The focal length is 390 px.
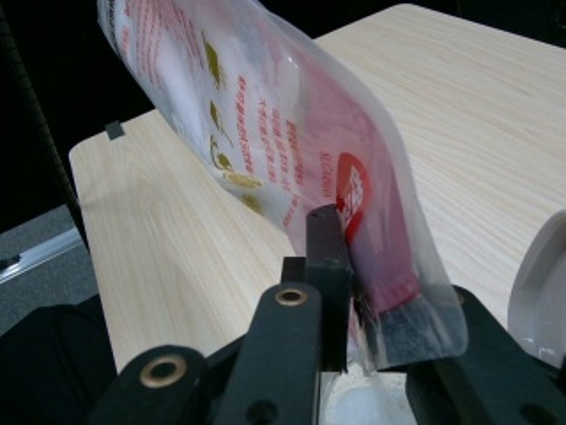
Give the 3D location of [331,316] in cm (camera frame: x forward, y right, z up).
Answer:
(8.2, 1.1, -2.2)

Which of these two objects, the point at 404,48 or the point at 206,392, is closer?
the point at 206,392

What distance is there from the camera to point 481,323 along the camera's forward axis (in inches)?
2.57

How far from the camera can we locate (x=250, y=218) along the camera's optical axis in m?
0.371

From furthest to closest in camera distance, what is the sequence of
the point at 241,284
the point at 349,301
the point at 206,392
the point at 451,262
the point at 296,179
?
the point at 241,284 → the point at 451,262 → the point at 296,179 → the point at 349,301 → the point at 206,392

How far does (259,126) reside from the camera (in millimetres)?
148

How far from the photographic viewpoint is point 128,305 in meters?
0.334

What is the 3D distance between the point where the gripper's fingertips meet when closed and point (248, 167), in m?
0.071

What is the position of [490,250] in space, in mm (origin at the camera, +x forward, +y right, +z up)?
(287, 163, -30)

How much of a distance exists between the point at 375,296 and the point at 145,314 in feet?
0.929

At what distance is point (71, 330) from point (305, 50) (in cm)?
42.6

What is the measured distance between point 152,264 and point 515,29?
1.555m

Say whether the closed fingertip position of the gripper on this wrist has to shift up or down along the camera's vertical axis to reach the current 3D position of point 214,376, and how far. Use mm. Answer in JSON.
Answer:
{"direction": "down", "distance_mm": 19}

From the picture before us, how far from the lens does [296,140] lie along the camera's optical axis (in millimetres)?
129

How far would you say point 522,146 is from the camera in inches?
14.02

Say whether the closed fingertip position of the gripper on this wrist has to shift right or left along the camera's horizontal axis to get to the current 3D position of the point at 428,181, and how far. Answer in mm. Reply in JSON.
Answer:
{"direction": "right", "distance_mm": 120}

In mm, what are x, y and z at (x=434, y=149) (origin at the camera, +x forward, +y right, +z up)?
(380, 154, 64)

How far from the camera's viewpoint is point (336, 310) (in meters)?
0.082

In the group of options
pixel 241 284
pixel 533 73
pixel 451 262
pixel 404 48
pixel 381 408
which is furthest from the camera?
pixel 404 48

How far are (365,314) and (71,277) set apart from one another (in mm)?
1358

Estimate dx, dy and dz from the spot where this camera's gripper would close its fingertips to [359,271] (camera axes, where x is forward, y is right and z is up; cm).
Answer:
(-2.2, 0.0, -0.5)

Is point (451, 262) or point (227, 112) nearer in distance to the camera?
point (227, 112)

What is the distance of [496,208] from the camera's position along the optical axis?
313 millimetres

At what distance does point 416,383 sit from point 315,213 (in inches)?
2.27

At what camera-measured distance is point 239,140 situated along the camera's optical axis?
166 millimetres
